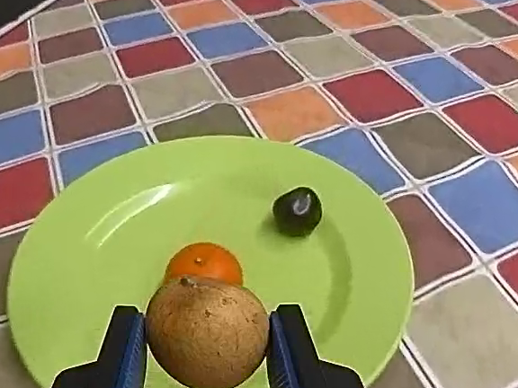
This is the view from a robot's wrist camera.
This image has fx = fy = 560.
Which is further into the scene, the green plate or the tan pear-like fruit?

The green plate.

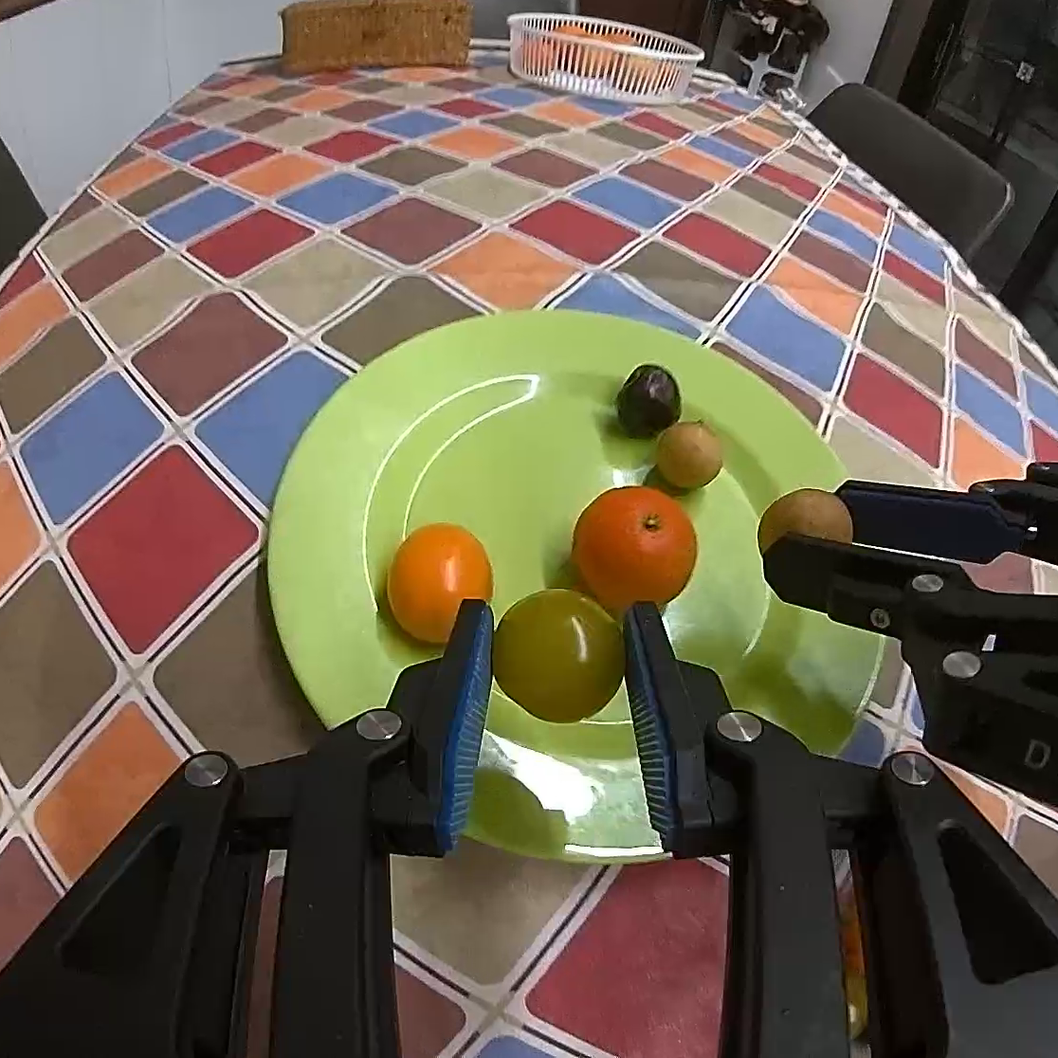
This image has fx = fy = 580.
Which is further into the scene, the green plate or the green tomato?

The green plate.

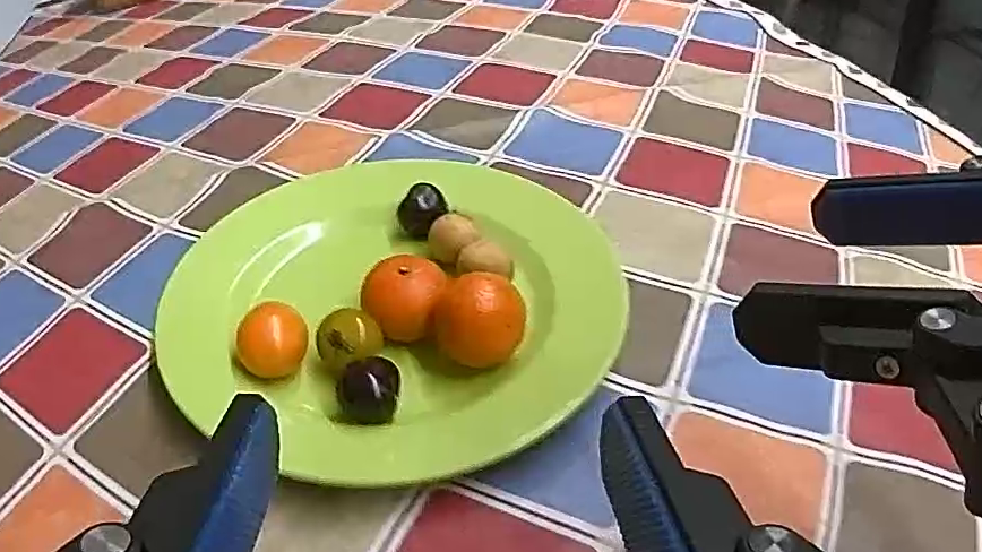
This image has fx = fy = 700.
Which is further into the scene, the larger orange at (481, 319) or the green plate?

The green plate.

